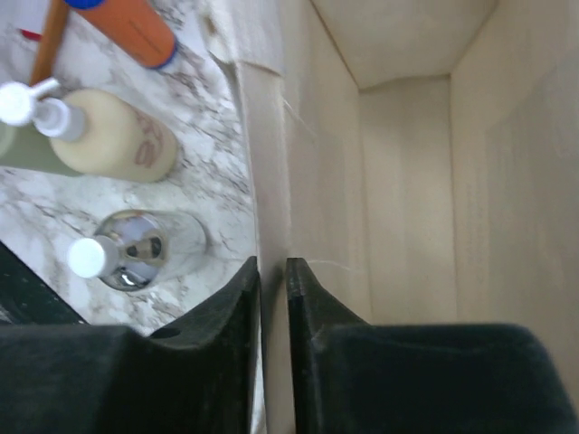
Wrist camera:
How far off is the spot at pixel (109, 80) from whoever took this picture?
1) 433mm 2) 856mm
1)
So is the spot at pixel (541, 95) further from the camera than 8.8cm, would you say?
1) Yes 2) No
1)
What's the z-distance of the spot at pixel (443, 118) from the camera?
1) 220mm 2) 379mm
2)
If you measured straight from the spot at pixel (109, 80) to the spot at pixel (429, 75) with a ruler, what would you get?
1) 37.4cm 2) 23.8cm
1)
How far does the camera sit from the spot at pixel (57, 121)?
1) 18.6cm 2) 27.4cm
2)
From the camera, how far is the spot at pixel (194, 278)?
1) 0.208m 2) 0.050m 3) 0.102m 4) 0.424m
4)
